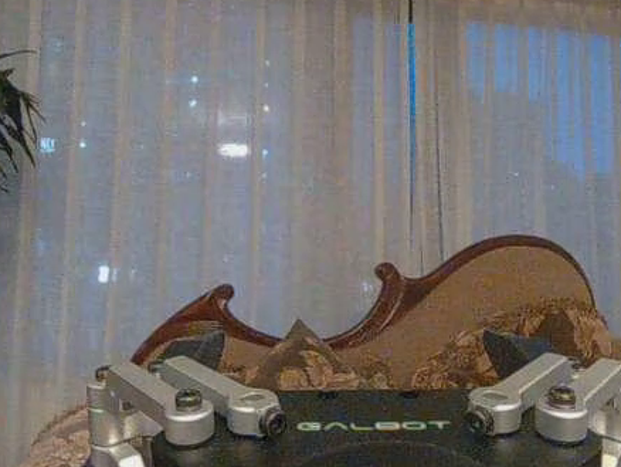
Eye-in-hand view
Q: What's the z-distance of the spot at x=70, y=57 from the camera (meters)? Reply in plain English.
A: Looking through the camera, the spot at x=70, y=57 is about 2.434 meters away.
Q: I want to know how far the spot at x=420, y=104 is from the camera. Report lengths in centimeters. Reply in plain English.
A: The z-distance from the camera to the spot at x=420, y=104 is 269.8 centimeters.
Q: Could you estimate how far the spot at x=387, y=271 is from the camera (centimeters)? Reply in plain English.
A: The spot at x=387, y=271 has a depth from the camera of 197.6 centimeters.
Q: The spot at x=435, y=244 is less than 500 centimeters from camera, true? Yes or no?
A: yes
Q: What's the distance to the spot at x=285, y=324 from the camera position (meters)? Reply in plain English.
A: From where the picture was taken, the spot at x=285, y=324 is about 2.551 meters away.
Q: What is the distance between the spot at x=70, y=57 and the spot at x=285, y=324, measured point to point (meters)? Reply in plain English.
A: As the crow flies, the spot at x=70, y=57 to the spot at x=285, y=324 is 1.512 meters.
